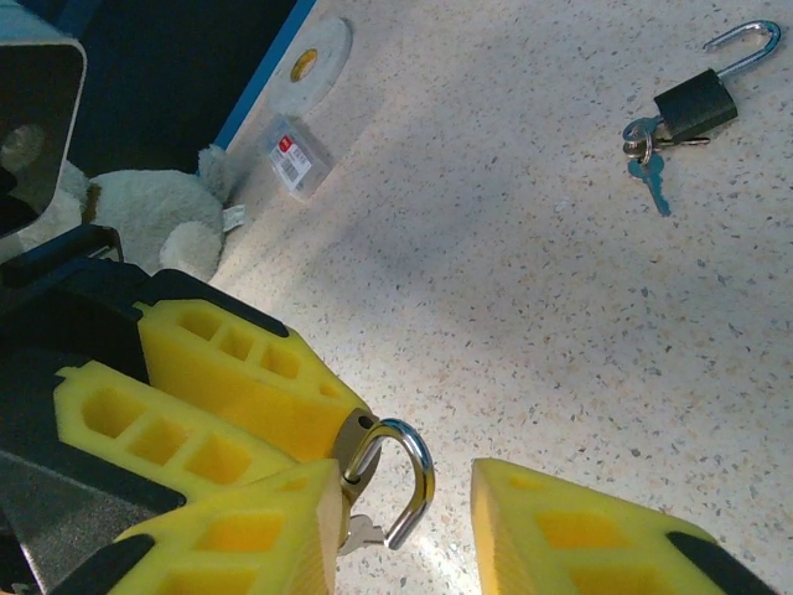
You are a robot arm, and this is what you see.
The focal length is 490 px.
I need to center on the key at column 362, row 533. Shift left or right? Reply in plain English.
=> To center on the key at column 362, row 533, the arm must translate left.
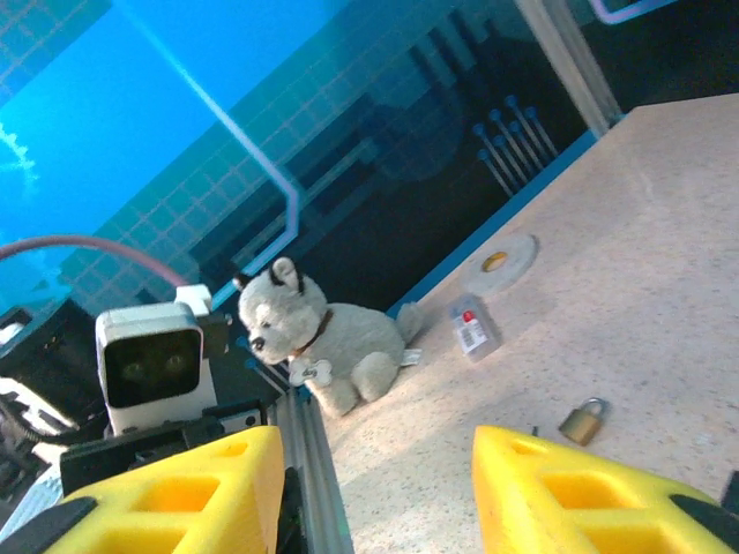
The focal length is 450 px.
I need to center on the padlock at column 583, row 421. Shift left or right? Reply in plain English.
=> To center on the padlock at column 583, row 421, the arm must translate right.
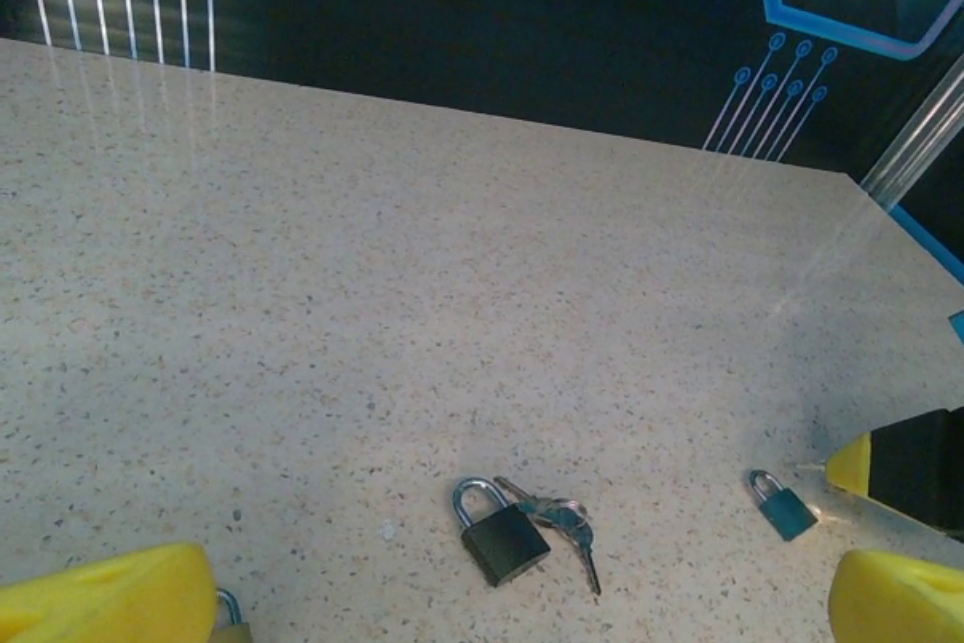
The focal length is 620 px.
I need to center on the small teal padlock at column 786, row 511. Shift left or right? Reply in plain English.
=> To center on the small teal padlock at column 786, row 511, the arm must translate right.
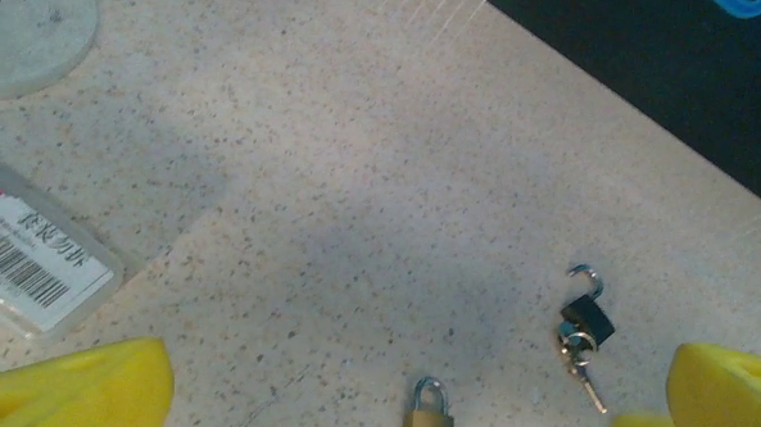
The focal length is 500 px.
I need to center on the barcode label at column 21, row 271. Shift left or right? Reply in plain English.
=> To center on the barcode label at column 21, row 271, the arm must translate left.
